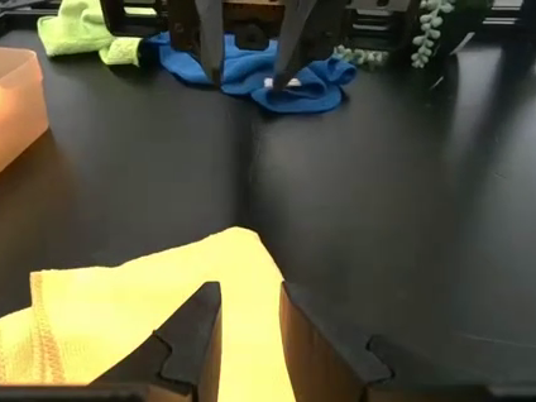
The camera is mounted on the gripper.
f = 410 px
left or right of the gripper, the blue towel at x=316, y=96? Use a full sentence. The lateral correction needed for the blue towel at x=316, y=96 is to the right.
In the tool frame, what is the left/right and up/down move toward the yellow towel at x=100, y=305? In mm, please. Use a full sentence. The in-plane displacement between the gripper axis and the yellow towel at x=100, y=305 amounts to 75 millimetres to the left and 64 millimetres down.
Determine the axial distance between the fingertips and the yellow towel at x=100, y=305. In mm, please. Use a full sentence. The axial distance from the jaws to the yellow towel at x=100, y=305 is 109 millimetres.
Along the gripper frame's vertical axis, how far is the blue towel at x=316, y=96 from where the gripper points? In mm, please. Use a full sentence. Looking through the wrist camera, the vertical separation between the gripper's forward line and the blue towel at x=316, y=96 is 43 millimetres up.
